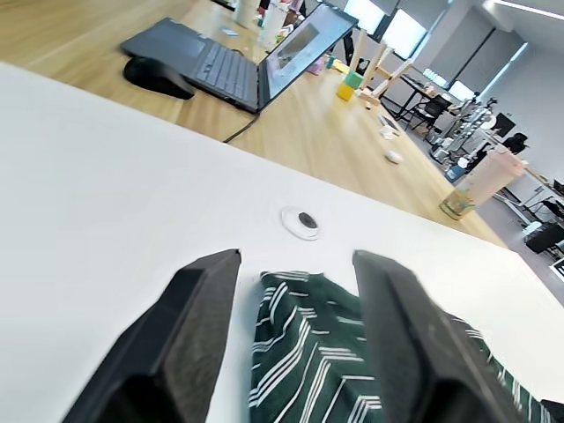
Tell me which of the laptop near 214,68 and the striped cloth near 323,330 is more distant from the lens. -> The laptop is more distant.
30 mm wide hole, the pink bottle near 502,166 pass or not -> no
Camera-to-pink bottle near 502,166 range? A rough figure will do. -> About 564 mm.
